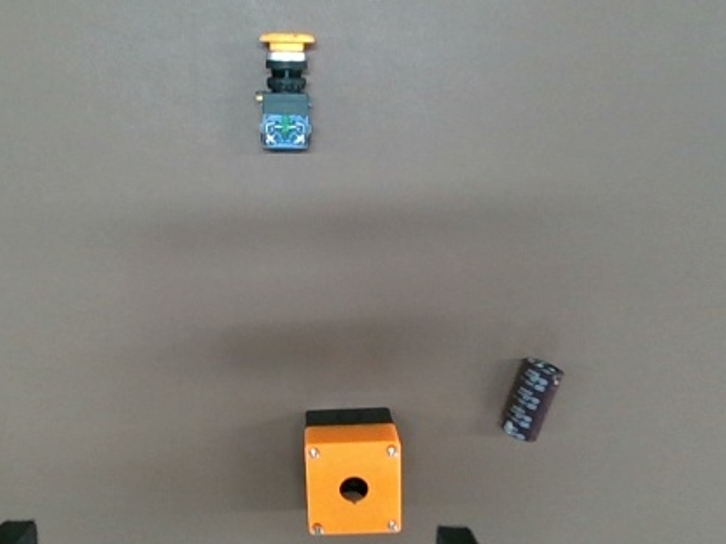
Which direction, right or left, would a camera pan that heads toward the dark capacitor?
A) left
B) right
B

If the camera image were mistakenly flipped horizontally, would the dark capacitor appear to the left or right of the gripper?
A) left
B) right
A

